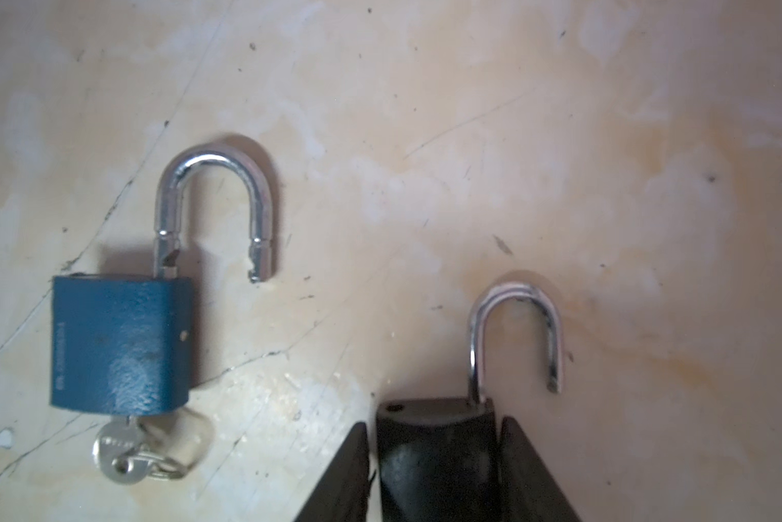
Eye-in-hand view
> When passing the black padlock at (437,460) over to the blue padlock at (119,342), does the object travel leftward in the photo?
a) no
b) yes
b
> Which direction, left or right, would the blue padlock at (119,342) travel in this view if relocated farther from the gripper on the same side?
a) right
b) left
b
> If a waterline drawn on the image rose steadily from its bottom edge, which of the blue padlock at (119,342) or the black padlock at (437,460) would it reach first?
a) the black padlock
b) the blue padlock
a
